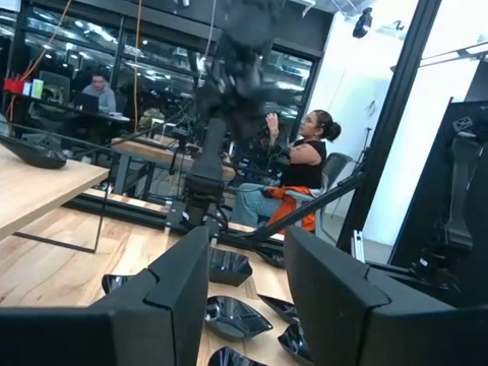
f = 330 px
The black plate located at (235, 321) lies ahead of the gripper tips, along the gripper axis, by 25cm.
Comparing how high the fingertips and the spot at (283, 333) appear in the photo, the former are higher.
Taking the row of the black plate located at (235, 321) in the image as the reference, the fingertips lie above it.
